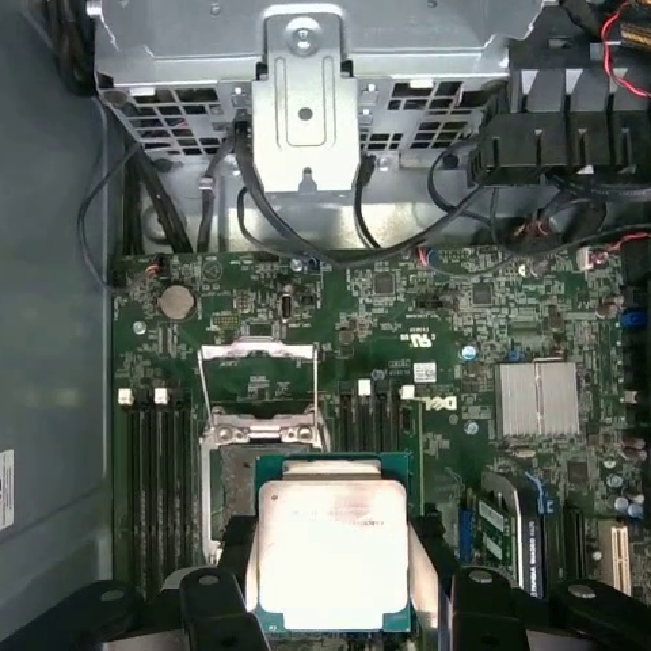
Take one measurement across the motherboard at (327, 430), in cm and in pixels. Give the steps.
Actual size ≈ 30.6 cm
Edge pixels: (113, 430), (635, 430)
Apparent size = 635 - 113 = 522 px
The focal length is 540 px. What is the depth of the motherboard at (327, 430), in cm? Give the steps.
Depth = focal length * actual size / apparent size = 540 * 30.6 / 522 = 31.7 cm
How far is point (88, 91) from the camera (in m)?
0.287
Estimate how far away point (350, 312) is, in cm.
32.0
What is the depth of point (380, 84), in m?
0.253
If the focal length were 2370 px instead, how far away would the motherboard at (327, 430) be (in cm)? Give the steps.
Depth = focal length * actual size / apparent size = 2370 * 30.6 / 522 = 138.9 cm
